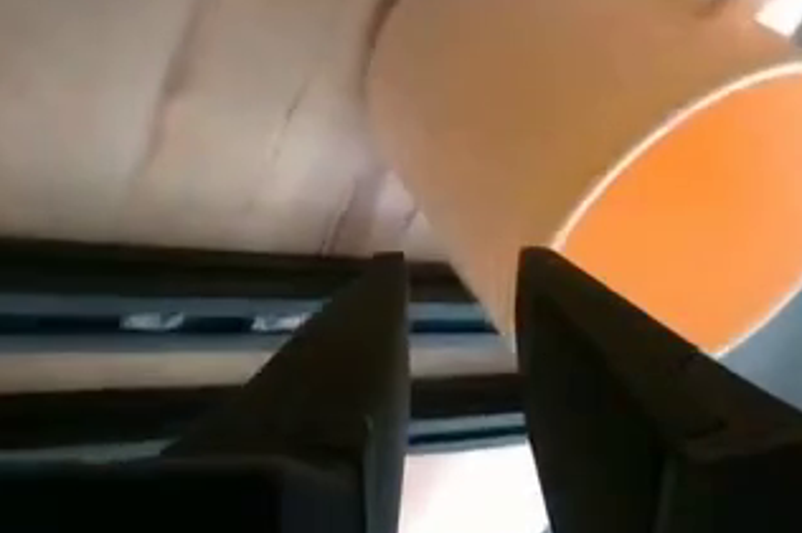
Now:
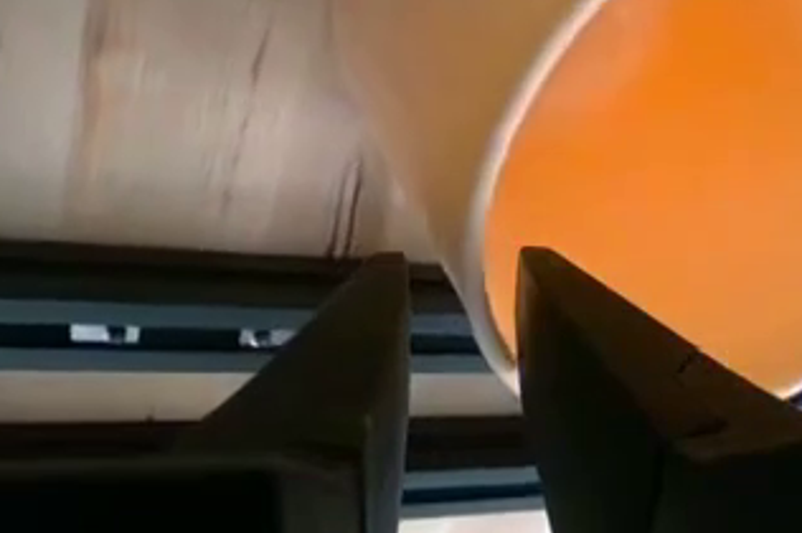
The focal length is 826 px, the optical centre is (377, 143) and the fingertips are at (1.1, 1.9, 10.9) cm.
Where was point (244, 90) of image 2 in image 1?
[280, 127]
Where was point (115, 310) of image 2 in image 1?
[162, 304]
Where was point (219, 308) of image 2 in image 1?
[246, 300]
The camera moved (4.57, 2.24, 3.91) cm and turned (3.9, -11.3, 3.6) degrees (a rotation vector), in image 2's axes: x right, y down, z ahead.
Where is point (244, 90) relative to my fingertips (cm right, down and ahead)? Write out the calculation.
Match in image 1: (280, 127)
Lens distortion: small
Corrected for the turn = (280, 127) rotated by (-3.9, 11.3, -3.6) degrees = (444, 184)
Parallax in x = 444 - 244 = 200 px
Pixels from centre = 444 - 377 = 67 px
Depth = (focal length * move right - pixels from centre * move ahead) / parallax = (826 * 4.57 - 67 * 3.91) / 200 = (3774.82 - 261.97) / 200 = 3512.85 / 200 = 17.6 cm
Right of the camera = (x - centre x) * depth / focal length = (244 - 377) * 17.6 / 826 = -2.8 cm
Down from the camera = (y - centre y) * depth / focal length = (90 - 143) * 17.6 / 826 = -1.1 cm
From the fingertips = (right, down, depth) - fingertips = (-2.8, -1.1, 17.6) - (1.1, 1.9, 10.9) = (-3.9, -3.0, 6.7) cm
If I closed now, would that point be between the fingertips? no
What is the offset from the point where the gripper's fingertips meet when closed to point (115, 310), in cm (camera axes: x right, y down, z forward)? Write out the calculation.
Match in image 1: (162, 304)
Lens distortion: small
Corrected for the turn = (162, 304) rotated by (-3.9, 11.3, -3.6) degrees = (339, 366)
Parallax in x = 339 - 115 = 224 px
Pixels from centre = 339 - 377 = -38 px
Depth = (focal length * move right - pixels from centre * move ahead) / parallax = (826 * 4.57 - (-38) * 3.91) / 224 = (3774.82 - (-148.58)) / 224 = 3923.4 / 224 = 17.5 cm
Right of the camera = (x - centre x) * depth / focal length = (115 - 377) * 17.5 / 826 = -5.6 cm
Down from the camera = (y - centre y) * depth / focal length = (310 - 143) * 17.5 / 826 = 3.5 cm
From the fingertips = (right, down, depth) - fingertips = (-5.6, 3.5, 17.5) - (1.1, 1.9, 10.9) = (-6.7, 1.6, 6.6) cm
If I closed now, would that point be between the fingertips? no
